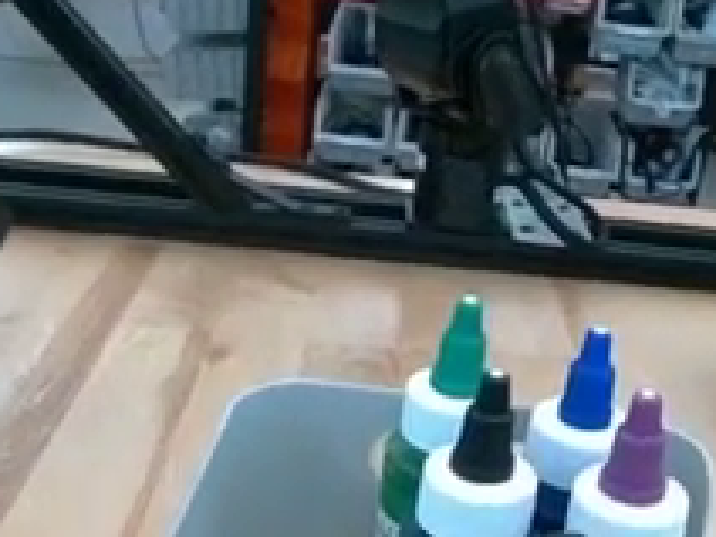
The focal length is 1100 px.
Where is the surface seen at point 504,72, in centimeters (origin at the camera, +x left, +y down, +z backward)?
(-8.5, -11.0, -63.8)

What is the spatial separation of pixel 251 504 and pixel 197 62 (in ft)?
8.264

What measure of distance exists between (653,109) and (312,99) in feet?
2.601

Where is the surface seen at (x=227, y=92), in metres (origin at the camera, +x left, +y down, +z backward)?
(0.309, -0.419, -2.758)

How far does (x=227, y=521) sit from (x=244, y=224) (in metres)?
0.371

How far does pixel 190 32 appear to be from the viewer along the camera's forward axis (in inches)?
107.61

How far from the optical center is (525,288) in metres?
0.651

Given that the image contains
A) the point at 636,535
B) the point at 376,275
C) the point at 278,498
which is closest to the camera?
the point at 636,535

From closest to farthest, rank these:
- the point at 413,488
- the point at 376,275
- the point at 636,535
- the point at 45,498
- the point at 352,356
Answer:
the point at 636,535, the point at 413,488, the point at 45,498, the point at 352,356, the point at 376,275

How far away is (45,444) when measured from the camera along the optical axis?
1.446 feet

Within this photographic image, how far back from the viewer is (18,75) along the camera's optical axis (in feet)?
14.877

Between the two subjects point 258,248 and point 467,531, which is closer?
point 467,531

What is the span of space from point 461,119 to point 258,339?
198 mm

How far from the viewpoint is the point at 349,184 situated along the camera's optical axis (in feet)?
2.461

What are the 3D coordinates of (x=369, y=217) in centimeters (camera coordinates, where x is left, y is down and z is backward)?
(-0.9, -3.0, -69.1)

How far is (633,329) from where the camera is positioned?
60.2 cm

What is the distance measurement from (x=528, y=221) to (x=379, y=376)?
21.5cm

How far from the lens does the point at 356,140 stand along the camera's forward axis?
231.6cm

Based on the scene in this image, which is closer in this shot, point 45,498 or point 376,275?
point 45,498

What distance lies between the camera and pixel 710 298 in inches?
25.94

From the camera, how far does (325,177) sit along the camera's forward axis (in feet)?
2.524

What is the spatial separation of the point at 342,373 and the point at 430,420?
0.236m
